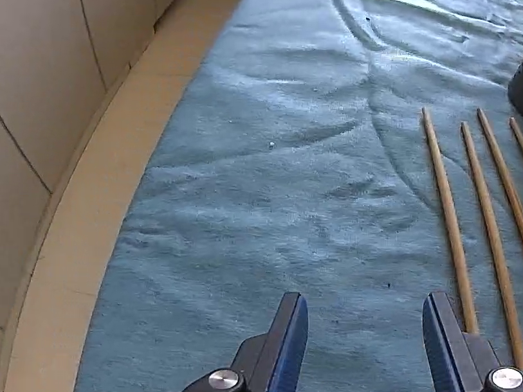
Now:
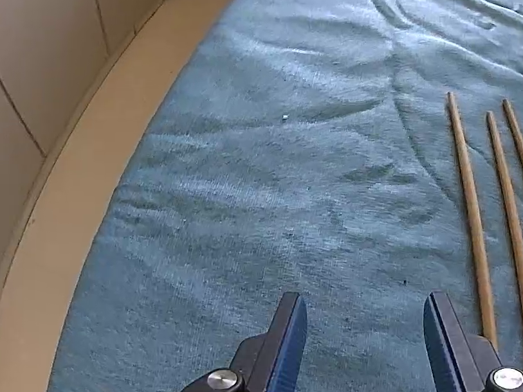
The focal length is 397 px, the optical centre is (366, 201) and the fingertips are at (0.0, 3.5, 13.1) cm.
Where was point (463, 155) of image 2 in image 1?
[439, 166]
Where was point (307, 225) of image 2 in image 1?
[296, 239]
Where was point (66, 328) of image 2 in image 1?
[86, 345]
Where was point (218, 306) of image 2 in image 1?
[221, 315]
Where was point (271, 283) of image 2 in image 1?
[267, 292]
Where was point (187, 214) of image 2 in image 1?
[189, 237]
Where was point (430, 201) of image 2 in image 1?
[409, 210]
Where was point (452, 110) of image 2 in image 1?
[427, 124]
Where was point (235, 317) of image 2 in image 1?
[237, 324]
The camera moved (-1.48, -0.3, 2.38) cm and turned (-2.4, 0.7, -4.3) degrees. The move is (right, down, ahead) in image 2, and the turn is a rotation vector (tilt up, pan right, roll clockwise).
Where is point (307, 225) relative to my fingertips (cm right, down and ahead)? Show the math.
In image 1: (296, 239)
Lens distortion: small
Without the rotation = (296, 239) rotated by (2.4, -0.7, 4.3) degrees = (289, 217)
Disparity in x = 289 - 307 = -18 px
Pixels from centre = 289 - 366 = -77 px
Depth = (focal length * move right - pixels from centre * move ahead) / disparity = (397 * (-1.48) - (-77) * 2.38) / (-18) = (-587.56 - (-183.26)) / (-18) = -404.3 / (-18) = 22.5 cm
Right of the camera = (x - centre x) * depth / focal length = (307 - 366) * 22.5 / 397 = -3.3 cm
Down from the camera = (y - centre y) * depth / focal length = (225 - 201) * 22.5 / 397 = 1.4 cm
From the fingertips = (right, down, depth) - fingertips = (-3.3, 1.4, 22.5) - (0.0, 3.5, 13.1) = (-3.3, -2.1, 9.4) cm
Between the fingers? no
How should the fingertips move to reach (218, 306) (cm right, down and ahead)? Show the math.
In image 1: (221, 315)
Lens distortion: too large to triangulate
Estimated depth: about 18.2 cm
Right of the camera: about -7.3 cm
Down from the camera: about 5.2 cm
From the fingertips = (right, down, depth) - fingertips = (-7.3, 5.2, 18.2) - (0.0, 3.5, 13.1) = (-7.3, 1.7, 5.1) cm
Between the fingers? no
